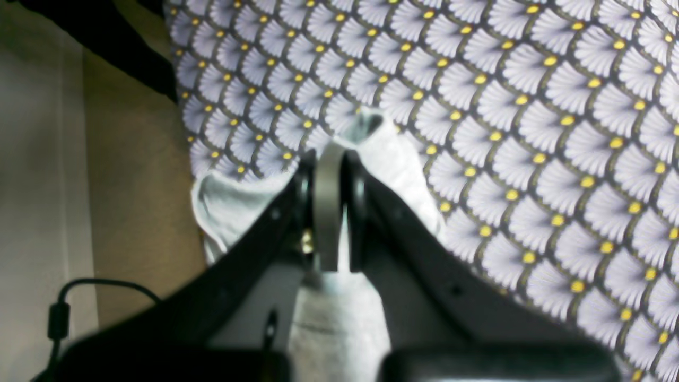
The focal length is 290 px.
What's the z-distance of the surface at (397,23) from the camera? About 19.4 centimeters.
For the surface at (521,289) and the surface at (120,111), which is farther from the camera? The surface at (120,111).
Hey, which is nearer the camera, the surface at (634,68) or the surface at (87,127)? The surface at (634,68).
